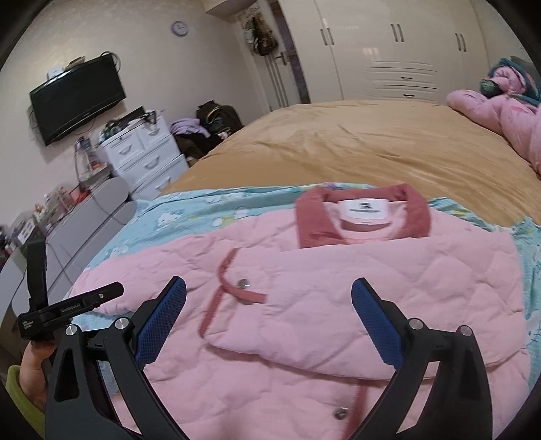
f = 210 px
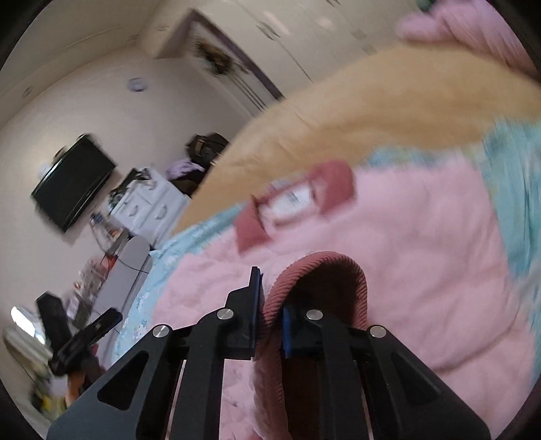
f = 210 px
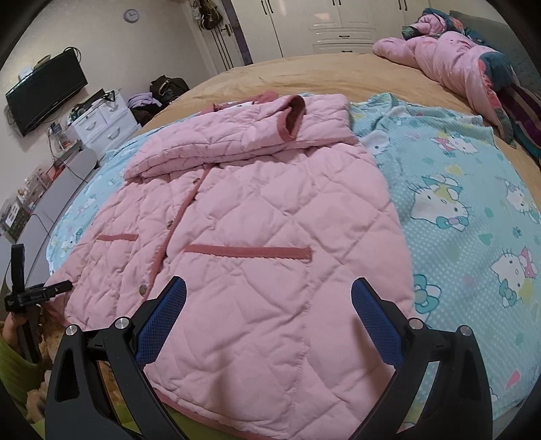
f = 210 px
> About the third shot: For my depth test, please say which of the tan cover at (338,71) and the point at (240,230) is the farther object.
The tan cover at (338,71)
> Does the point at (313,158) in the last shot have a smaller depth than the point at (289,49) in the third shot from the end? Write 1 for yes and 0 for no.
1
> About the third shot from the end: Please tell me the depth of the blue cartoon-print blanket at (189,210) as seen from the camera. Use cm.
53.4 centimetres
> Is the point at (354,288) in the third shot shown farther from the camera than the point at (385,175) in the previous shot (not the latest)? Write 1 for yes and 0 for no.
0
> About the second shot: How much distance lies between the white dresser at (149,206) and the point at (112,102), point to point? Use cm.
143.4 centimetres
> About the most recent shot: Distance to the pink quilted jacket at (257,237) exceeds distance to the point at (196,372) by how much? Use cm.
7.8 centimetres
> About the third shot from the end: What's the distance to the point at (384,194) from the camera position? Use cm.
33.5 centimetres
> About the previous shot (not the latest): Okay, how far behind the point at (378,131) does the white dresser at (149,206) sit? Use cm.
109.5 centimetres
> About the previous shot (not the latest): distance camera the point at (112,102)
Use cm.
150.5 centimetres
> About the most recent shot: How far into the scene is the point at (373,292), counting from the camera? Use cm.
9.1 centimetres
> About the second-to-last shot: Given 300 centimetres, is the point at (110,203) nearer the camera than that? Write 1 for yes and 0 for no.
1
